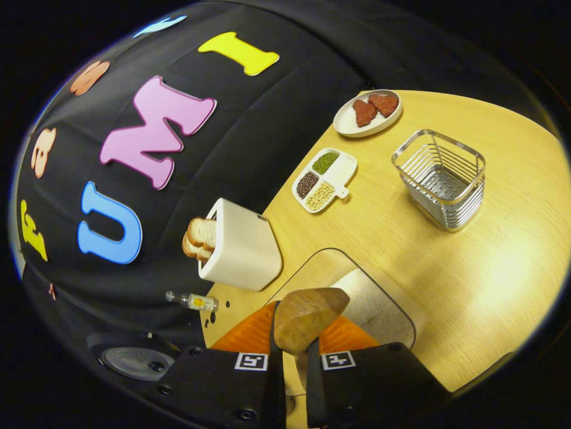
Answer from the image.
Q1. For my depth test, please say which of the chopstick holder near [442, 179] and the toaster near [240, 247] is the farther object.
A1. the toaster

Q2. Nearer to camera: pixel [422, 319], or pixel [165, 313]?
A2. pixel [422, 319]

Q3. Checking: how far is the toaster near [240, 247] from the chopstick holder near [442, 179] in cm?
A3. 37.6 cm

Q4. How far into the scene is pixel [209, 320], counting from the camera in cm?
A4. 60.6 cm

